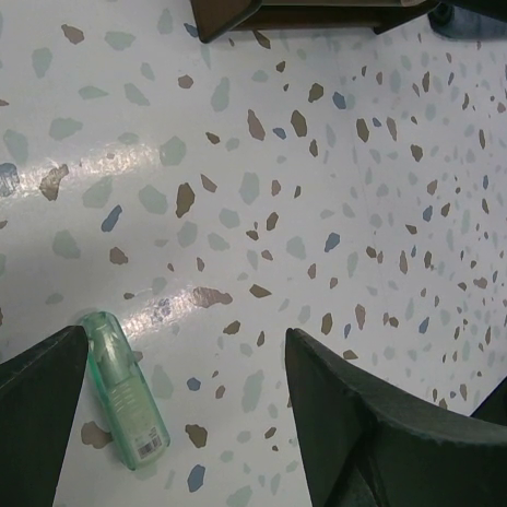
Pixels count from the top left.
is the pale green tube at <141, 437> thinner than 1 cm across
No
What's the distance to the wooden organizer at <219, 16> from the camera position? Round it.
Around 24 cm
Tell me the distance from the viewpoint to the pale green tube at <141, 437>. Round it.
Around 22 cm
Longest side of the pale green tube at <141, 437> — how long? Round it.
Around 8 cm
